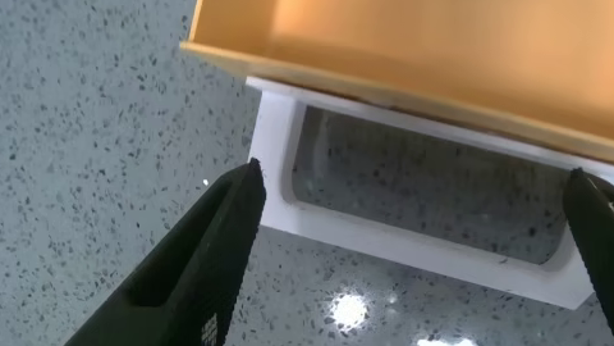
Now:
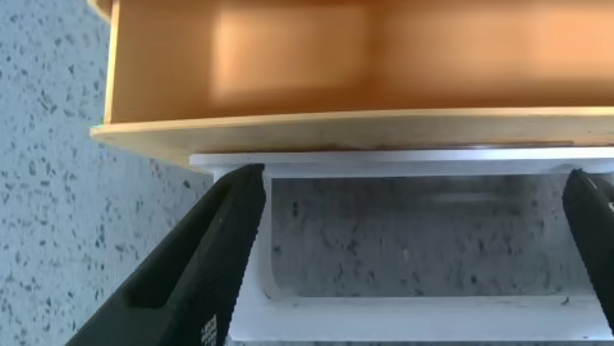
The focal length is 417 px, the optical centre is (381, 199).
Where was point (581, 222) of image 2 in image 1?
on the gripper
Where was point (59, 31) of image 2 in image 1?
out of view
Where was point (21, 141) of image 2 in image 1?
out of view
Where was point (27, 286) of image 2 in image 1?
out of view
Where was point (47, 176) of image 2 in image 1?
out of view
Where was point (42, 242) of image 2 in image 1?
out of view
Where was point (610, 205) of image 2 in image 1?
on the gripper
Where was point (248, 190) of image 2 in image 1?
on the gripper
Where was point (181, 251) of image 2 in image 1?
on the gripper
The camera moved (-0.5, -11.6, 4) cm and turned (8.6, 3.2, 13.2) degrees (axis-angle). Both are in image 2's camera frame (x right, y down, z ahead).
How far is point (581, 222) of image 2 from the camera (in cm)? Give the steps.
Match in image 1: it moves with the camera, so can't triangulate
Estimated depth: about 11.4 cm
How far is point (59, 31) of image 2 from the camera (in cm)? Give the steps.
Match in image 1: out of view, so can't triangulate
Estimated depth: about 18.3 cm
